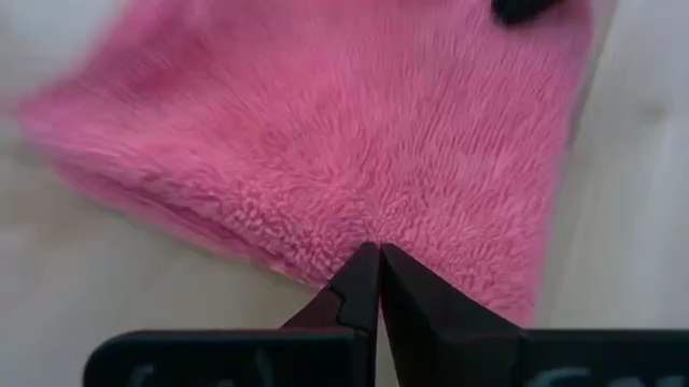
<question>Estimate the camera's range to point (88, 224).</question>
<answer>Estimated at 11 cm.</answer>
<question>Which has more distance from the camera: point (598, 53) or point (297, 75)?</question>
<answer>Point (598, 53) is the farther one.</answer>
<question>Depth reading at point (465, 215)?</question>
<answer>Somewhere near 11 cm.</answer>
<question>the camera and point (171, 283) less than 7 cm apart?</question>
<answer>no</answer>
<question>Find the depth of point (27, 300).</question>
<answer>I'd estimate 10 cm.</answer>
